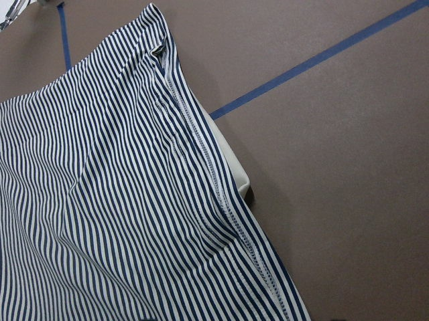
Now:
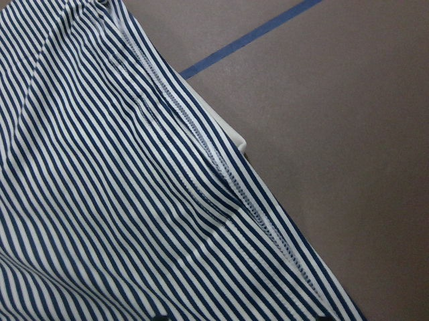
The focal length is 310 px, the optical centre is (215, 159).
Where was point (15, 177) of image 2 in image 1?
[85, 188]
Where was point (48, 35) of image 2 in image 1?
[119, 75]
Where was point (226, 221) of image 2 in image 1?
[224, 247]
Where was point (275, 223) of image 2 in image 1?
[262, 256]
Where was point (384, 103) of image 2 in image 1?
[385, 157]
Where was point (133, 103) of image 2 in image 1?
[169, 140]
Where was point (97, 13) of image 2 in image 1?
[151, 62]
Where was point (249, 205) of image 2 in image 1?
[243, 237]
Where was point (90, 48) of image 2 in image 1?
[144, 90]
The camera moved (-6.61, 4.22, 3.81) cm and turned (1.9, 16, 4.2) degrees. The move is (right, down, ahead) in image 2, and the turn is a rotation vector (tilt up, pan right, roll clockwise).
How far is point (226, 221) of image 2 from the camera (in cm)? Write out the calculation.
In image 1: (224, 247)
Lens distortion: small
With the camera's turn undone = (224, 247) rotated by (-1.9, -16, -4.2) degrees = (143, 263)
Disparity in x = 143 - 226 = -83 px
Pixels from centre = 143 - 215 = -72 px
Depth = (focal length · move right - pixels from centre · move ahead) / disparity = (310 · (-6.61) - (-72) · 3.81) / (-83) = (-2049.1 - (-274.32)) / (-83) = -1774.78 / (-83) = 21.4 cm
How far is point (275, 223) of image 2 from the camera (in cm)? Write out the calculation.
In image 1: (262, 256)
Lens distortion: small
With the camera's turn undone = (262, 256) rotated by (-1.9, -16, -4.2) degrees = (182, 266)
Disparity in x = 182 - 275 = -93 px
Pixels from centre = 182 - 215 = -33 px
Depth = (focal length · move right - pixels from centre · move ahead) / disparity = (310 · (-6.61) - (-33) · 3.81) / (-93) = (-2049.1 - (-125.73)) / (-93) = -1923.37 / (-93) = 20.7 cm
